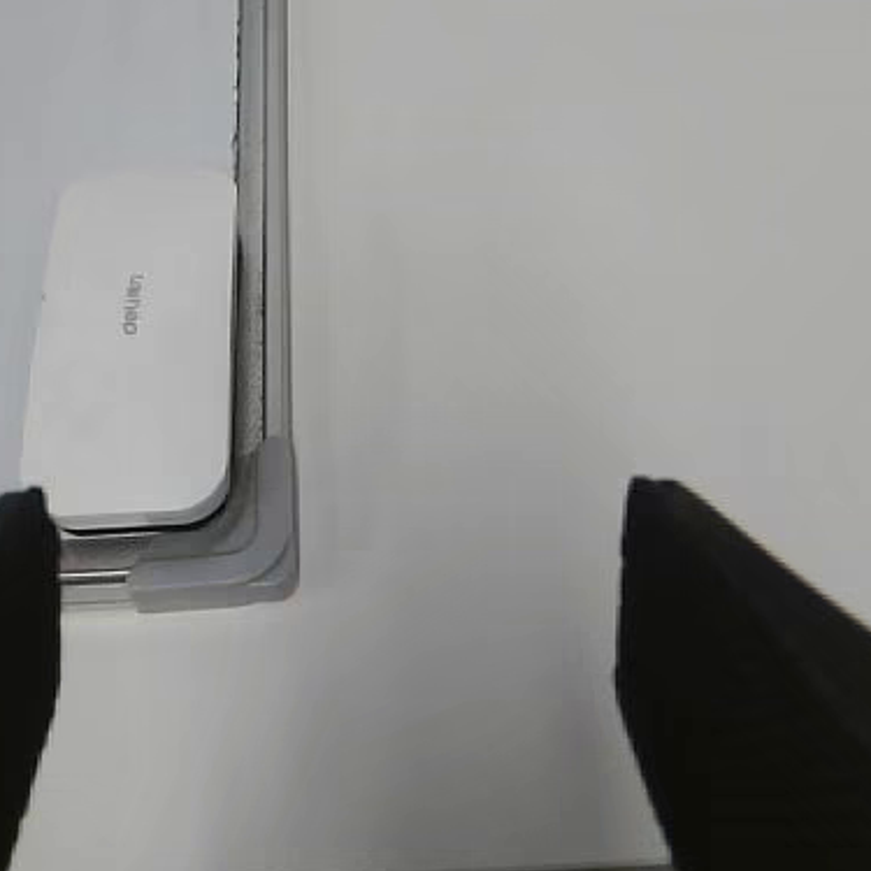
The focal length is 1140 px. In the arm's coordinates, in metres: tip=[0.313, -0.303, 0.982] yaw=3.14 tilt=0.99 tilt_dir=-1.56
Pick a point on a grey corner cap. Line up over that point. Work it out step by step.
Grey corner cap: at (238, 563)
Going straight down, the gripper lands at: (341, 842)
Gap right in the image ≈ -0.027 m
Gap up in the image ≈ 0.072 m
Image right, in the arm's axes = (cos(yaw), sin(yaw)) = (cos(3.14), sin(3.14)) = (-1.000, 0.002)
Image up, in the arm's axes = (-sin(yaw), cos(yaw)) = (-0.002, -1.000)
Move = gap right · image right + gap up · image up = -0.027 · (-1.000, 0.002) + 0.072 · (-0.002, -1.000) = (0.027, -0.072) m
Goal = tip + move = (0.313, -0.303) + (0.027, -0.072) = (0.340, -0.375) m
Distance to move = √(0.027² + (-0.072)²) = 0.077 m
Lined up already (within 0.02 m)? 0.077 ≥ 0.02, so no
